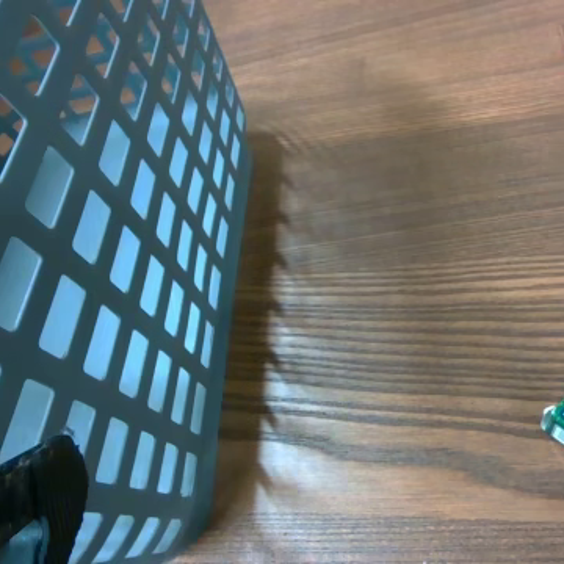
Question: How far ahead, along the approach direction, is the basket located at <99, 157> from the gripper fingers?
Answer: 122 mm

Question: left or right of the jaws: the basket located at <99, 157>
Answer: left

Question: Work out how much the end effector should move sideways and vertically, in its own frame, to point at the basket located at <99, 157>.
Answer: 94 mm left, 30 mm up

